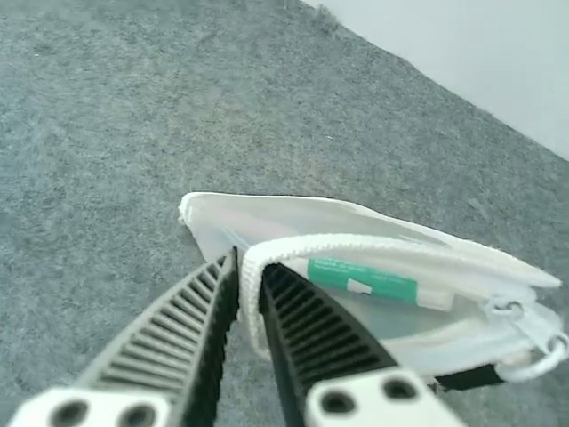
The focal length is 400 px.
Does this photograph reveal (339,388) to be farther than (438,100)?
No

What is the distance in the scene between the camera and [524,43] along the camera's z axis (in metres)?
0.38

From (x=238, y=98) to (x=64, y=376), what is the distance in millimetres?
264

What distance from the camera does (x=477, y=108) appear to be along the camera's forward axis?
0.45 metres

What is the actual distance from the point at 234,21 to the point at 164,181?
20.3 centimetres

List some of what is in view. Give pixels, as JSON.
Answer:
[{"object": "white translucent pouch", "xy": [293, 218]}]

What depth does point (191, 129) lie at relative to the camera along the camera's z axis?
0.35m

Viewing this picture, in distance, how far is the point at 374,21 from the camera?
0.45m

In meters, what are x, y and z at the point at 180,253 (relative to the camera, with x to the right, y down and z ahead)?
(-0.077, 0.026, 0.295)

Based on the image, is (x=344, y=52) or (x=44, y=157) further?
(x=344, y=52)

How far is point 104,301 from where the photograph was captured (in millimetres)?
269

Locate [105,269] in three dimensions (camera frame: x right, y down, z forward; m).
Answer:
(-0.124, 0.037, 0.279)

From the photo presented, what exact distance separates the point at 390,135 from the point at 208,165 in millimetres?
189

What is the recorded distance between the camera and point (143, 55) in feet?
1.22

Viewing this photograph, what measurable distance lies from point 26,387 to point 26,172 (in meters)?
0.15

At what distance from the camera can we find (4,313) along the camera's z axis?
10.00 inches

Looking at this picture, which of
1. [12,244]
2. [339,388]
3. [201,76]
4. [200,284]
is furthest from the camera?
[201,76]

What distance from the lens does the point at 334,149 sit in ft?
1.26
